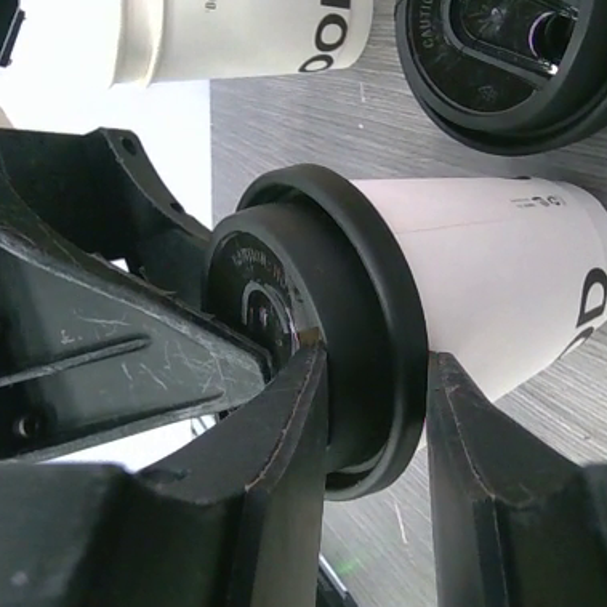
how far in front of the tool tip is the black lid at (532, 15), along the approach
[centimetres] Digits only.
=> 10.4
Exercise: find the lateral displacement from the fingertips to the black lid at (532, 15). [centimetres] Digits only. Use signs: + is left.
=> -4.5
